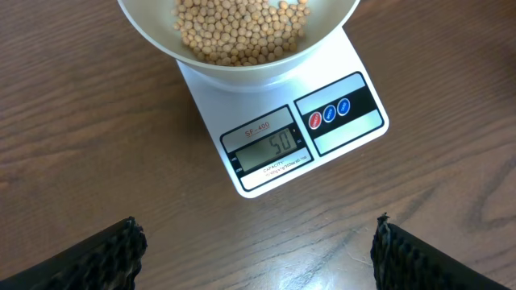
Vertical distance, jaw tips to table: 5.9 inches
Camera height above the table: 9.8 inches
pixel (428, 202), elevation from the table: 0.0 inches
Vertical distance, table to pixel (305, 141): 0.7 inches
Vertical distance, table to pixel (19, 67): 0.0 inches
